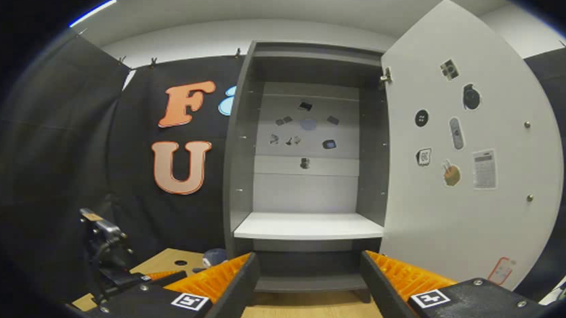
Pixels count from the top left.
Who's closer to the camera, the door at pixel x=474, y=168 or the cabinet at pixel x=305, y=162?
The door.

Along the viewing direction, how far away is the surface at x=378, y=199? (in millimetres)
553 millimeters.

What's the camera's distance to the surface at x=315, y=288? (in millimetres)
490 millimeters.

